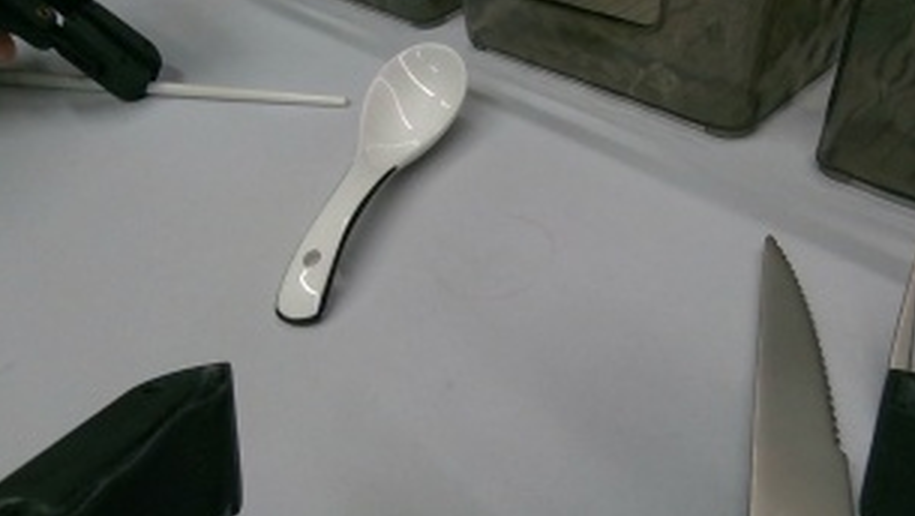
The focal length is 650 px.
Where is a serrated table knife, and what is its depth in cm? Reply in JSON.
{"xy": [802, 499], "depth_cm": 14.0}
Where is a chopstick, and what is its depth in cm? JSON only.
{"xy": [34, 79], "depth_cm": 37.0}
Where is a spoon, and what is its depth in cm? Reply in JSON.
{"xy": [415, 97], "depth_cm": 25.5}
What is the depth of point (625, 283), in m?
0.19
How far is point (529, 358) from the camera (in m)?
0.18
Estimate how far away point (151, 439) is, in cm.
6.5
